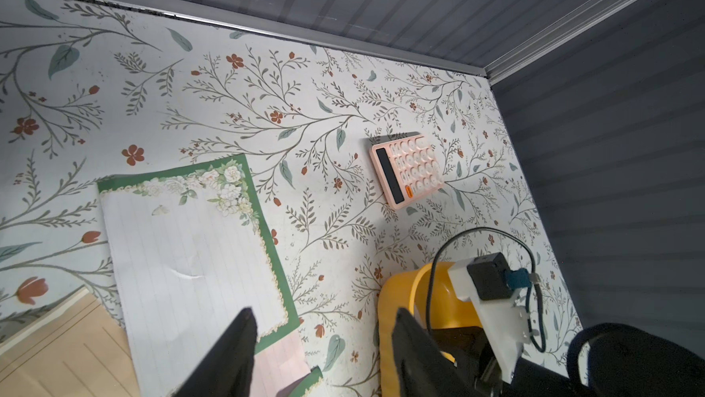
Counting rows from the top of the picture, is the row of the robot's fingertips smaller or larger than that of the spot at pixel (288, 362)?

smaller

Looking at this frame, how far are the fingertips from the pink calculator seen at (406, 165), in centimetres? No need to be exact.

32 centimetres

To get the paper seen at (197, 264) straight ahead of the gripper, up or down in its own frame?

down

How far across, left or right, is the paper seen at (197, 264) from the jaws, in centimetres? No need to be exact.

11 centimetres to the left

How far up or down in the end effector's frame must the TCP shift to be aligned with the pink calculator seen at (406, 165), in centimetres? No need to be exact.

8 centimetres down

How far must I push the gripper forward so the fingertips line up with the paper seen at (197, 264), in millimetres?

110 millimetres

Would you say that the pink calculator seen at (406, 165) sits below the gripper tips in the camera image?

no

